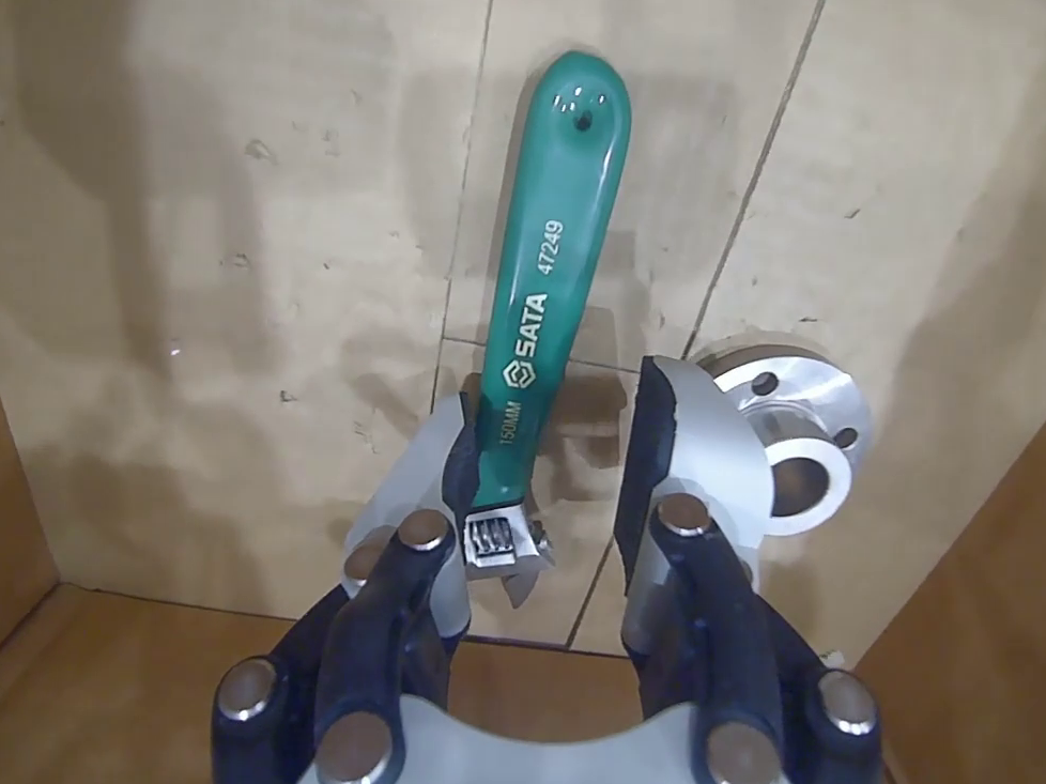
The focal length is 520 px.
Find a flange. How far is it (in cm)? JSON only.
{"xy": [810, 414], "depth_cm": 12.9}
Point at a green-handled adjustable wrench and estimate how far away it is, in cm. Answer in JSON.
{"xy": [577, 128], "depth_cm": 9.7}
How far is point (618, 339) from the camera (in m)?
0.127
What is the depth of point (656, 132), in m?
0.105
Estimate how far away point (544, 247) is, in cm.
10.8
